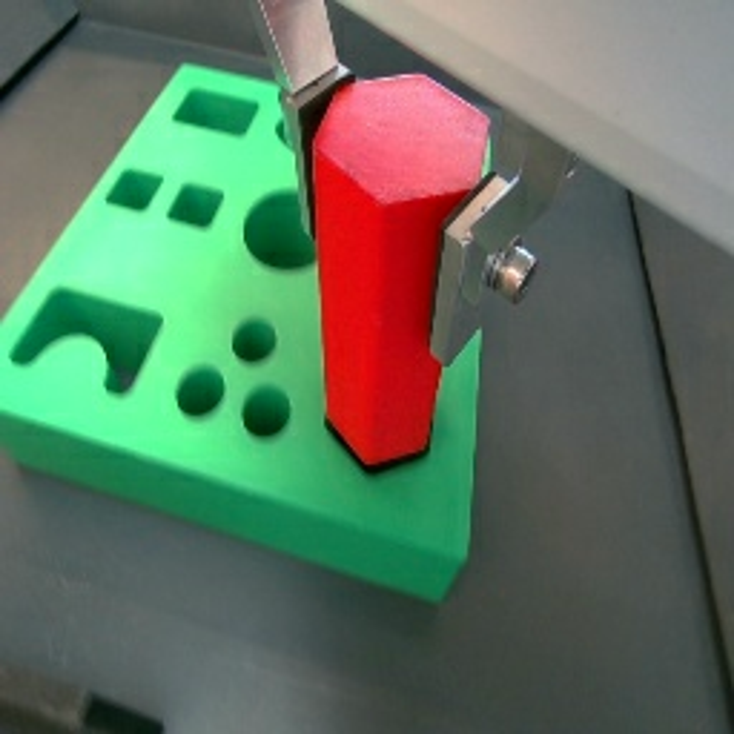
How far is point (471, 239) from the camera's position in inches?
4.35

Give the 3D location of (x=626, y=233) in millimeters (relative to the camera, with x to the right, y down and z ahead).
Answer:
(211, -79, 350)

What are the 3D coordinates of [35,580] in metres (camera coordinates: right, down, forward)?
(-0.150, 0.075, 0.206)

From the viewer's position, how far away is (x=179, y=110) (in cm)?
30.3

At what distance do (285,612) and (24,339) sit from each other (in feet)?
0.517

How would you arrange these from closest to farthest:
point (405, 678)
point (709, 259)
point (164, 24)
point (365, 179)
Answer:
1. point (365, 179)
2. point (405, 678)
3. point (709, 259)
4. point (164, 24)

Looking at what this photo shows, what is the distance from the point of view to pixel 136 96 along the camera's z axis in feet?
1.283

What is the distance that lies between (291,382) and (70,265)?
0.129 m

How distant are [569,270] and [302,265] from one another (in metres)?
0.194

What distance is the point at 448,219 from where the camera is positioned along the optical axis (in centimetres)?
11.6

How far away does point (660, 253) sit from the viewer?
0.320m

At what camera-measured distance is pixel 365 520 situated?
180 mm

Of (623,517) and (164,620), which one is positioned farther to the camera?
(623,517)

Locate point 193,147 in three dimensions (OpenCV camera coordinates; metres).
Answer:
(-0.104, -0.104, 0.281)

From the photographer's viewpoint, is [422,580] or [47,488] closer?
[422,580]

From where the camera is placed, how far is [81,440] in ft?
0.626

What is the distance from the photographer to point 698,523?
240 millimetres

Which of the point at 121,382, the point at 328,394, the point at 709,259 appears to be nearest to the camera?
the point at 328,394

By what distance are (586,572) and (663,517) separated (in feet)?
0.187

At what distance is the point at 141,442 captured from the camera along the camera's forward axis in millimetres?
188

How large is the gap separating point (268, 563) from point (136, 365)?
114mm

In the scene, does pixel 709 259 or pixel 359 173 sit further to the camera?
pixel 709 259

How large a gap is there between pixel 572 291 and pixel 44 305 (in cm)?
32.4
